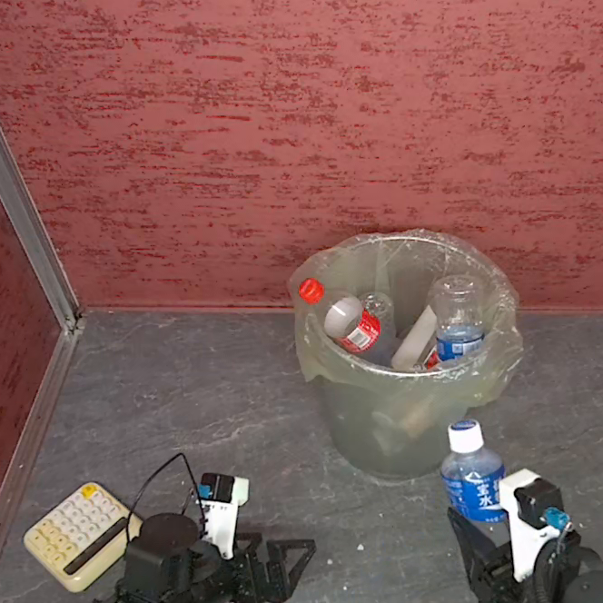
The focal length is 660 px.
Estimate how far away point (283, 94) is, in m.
0.931
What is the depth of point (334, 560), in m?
0.934
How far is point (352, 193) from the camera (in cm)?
106.2
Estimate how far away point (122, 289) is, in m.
1.248
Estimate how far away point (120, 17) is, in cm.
85.7
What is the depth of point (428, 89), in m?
0.918
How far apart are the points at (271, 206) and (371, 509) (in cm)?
51.6
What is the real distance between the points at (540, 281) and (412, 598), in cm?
63.0
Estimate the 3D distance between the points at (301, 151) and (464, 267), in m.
0.311
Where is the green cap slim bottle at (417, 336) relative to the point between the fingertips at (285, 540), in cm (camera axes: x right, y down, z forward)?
17.7, -26.3, 12.8
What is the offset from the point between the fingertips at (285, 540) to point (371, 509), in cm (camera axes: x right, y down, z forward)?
11.2, -0.5, 16.3
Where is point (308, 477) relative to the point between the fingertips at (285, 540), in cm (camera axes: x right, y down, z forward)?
1.4, -4.9, 19.8
